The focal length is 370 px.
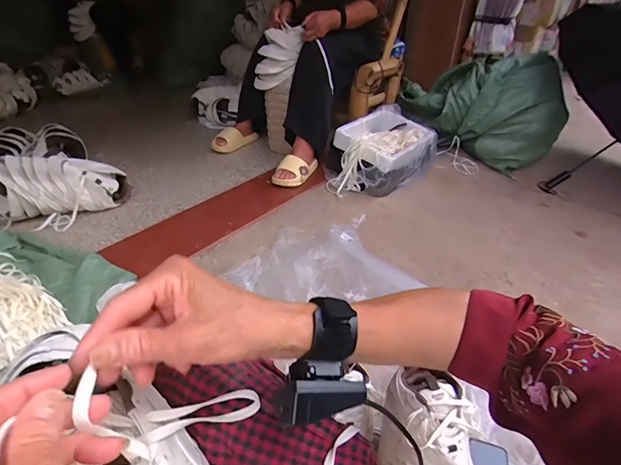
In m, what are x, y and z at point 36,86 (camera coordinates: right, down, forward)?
(-1.560, -0.829, 2.114)

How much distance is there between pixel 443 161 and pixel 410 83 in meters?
0.389

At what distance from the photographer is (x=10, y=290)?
0.829 meters

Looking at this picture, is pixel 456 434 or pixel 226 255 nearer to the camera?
pixel 456 434

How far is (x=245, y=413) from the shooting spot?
32.3cm

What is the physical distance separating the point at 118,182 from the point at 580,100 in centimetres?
190.5

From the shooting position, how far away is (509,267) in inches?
45.20

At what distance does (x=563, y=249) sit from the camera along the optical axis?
135.6cm

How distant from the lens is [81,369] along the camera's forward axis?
0.230m

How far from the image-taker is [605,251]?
4.344ft

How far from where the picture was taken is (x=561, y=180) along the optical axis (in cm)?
150.2

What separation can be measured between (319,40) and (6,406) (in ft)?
4.309

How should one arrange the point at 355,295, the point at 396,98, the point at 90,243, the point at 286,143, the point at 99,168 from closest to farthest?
the point at 355,295, the point at 90,243, the point at 99,168, the point at 286,143, the point at 396,98

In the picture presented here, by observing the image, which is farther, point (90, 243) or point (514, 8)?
point (514, 8)

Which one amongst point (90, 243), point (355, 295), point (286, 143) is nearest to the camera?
point (355, 295)

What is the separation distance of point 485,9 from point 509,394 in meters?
1.809

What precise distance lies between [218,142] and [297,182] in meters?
0.426

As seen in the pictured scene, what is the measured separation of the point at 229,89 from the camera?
1.784m

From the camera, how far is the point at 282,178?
127.7cm

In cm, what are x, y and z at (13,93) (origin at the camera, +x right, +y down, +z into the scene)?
(-143.7, -67.3, 180.1)

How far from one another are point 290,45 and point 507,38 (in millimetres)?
991

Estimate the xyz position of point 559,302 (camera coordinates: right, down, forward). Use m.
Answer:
(0.720, 0.201, 1.076)

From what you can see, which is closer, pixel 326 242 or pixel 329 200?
pixel 326 242
